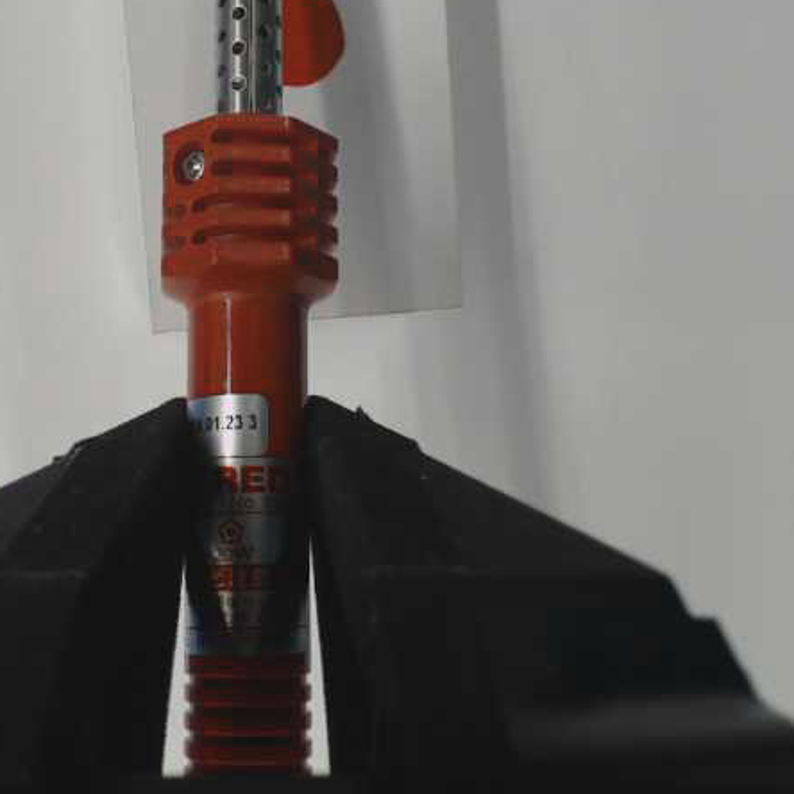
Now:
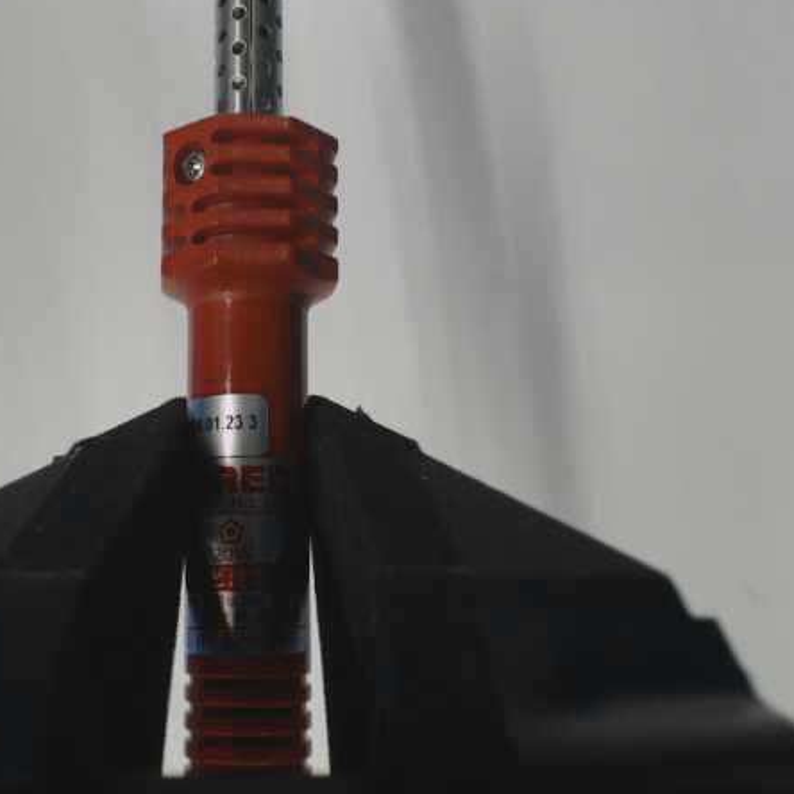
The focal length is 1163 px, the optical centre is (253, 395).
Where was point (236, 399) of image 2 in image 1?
moved
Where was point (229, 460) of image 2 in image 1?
moved
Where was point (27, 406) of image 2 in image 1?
out of view
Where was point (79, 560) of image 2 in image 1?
on the gripper
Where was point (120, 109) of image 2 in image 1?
hidden
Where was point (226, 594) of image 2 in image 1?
moved
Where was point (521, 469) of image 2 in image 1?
out of view
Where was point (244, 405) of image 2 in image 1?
moved
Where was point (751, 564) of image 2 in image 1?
out of view
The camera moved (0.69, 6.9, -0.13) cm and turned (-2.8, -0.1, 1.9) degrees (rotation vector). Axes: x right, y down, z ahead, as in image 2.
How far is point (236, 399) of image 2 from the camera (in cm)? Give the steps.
Match in image 1: it moved, so can't triangulate
Estimated depth ≈ 15.0 cm
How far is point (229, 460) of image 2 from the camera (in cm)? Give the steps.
Match in image 1: it moved, so can't triangulate
Estimated depth ≈ 14.9 cm
